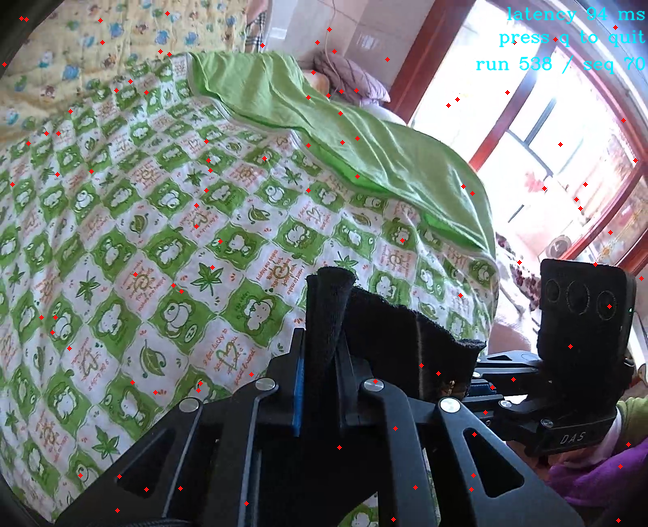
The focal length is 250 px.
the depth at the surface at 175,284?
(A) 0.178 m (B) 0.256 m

A

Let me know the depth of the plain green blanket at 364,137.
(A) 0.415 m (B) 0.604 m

A

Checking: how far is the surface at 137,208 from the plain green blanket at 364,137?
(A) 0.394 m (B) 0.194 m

A

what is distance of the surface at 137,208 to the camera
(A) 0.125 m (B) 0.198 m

B

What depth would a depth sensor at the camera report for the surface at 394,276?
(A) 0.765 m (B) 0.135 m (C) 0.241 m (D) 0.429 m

C

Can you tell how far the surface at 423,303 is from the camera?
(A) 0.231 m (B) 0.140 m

A

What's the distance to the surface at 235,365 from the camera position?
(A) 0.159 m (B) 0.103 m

A

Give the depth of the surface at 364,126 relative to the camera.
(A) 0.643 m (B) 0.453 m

B

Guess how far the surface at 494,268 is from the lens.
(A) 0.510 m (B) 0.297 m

B

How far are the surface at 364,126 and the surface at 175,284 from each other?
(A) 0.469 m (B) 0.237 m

A

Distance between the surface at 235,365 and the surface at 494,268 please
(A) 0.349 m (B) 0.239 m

A

